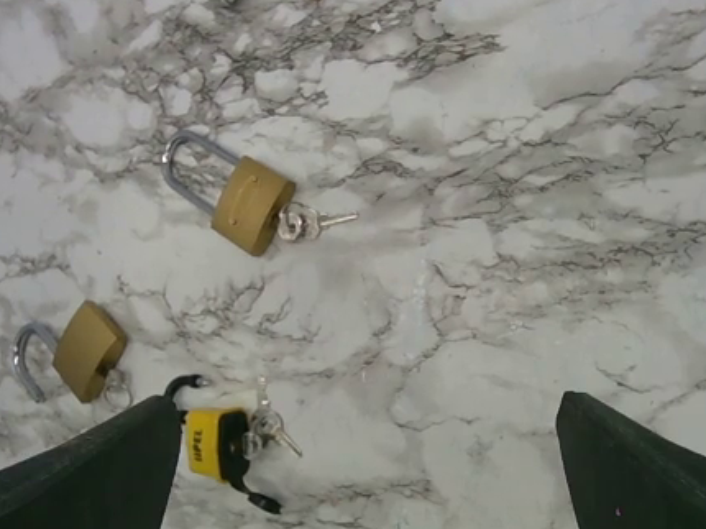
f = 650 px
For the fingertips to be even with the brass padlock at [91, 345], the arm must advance 23.2 cm.
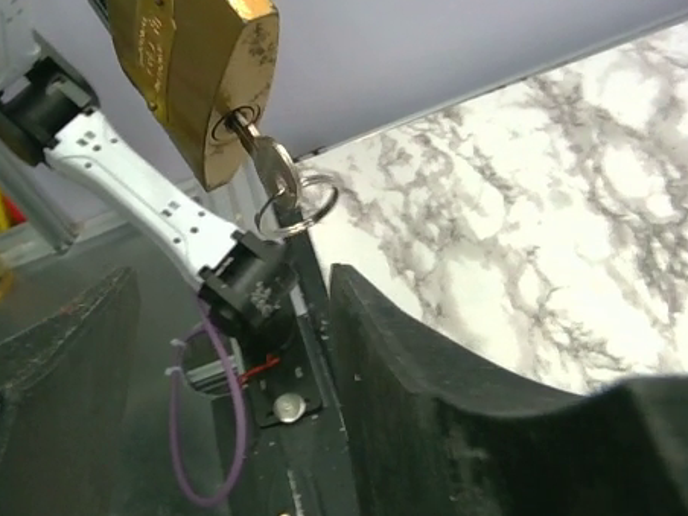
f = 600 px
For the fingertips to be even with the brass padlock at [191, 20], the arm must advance 2.8 cm.
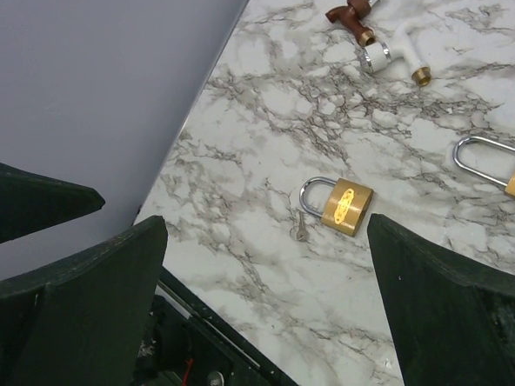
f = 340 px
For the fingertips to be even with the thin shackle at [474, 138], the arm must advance 21.3 cm.
